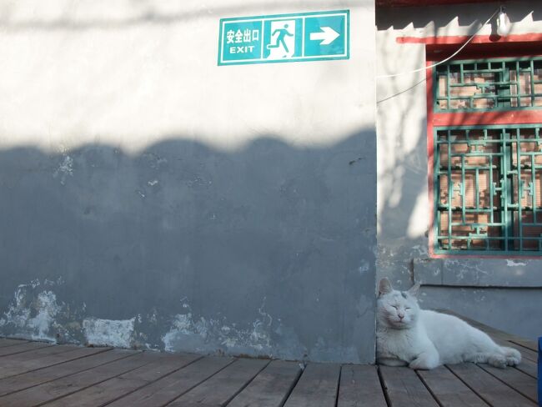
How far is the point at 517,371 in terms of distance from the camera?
2.34m

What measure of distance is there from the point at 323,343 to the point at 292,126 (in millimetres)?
1259

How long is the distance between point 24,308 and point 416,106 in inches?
153

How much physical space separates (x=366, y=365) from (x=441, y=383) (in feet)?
1.40

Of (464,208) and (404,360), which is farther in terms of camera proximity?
(464,208)

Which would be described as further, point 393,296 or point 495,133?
point 495,133

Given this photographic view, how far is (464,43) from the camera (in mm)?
4453

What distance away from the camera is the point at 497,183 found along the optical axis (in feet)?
14.6

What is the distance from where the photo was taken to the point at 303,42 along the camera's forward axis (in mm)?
2674

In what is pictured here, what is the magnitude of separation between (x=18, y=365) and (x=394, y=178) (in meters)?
3.60

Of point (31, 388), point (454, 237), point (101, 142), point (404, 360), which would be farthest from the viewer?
point (454, 237)

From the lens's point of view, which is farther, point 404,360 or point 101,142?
point 101,142

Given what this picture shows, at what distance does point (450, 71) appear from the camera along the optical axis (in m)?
4.66

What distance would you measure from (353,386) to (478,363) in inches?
38.7

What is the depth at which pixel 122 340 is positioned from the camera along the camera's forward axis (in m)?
2.66

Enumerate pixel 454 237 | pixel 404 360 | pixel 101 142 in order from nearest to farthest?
1. pixel 404 360
2. pixel 101 142
3. pixel 454 237

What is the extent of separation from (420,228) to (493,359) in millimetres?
2044

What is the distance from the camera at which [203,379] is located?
2035mm

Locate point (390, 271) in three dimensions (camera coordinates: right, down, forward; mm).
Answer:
(1197, 680, 4438)

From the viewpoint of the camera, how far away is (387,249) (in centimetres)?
448

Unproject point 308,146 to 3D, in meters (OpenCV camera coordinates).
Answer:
(0.22, -0.34, 2.62)

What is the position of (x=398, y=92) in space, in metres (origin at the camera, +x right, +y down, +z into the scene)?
(1.33, -1.15, 4.59)

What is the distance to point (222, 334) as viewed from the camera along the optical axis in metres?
2.56
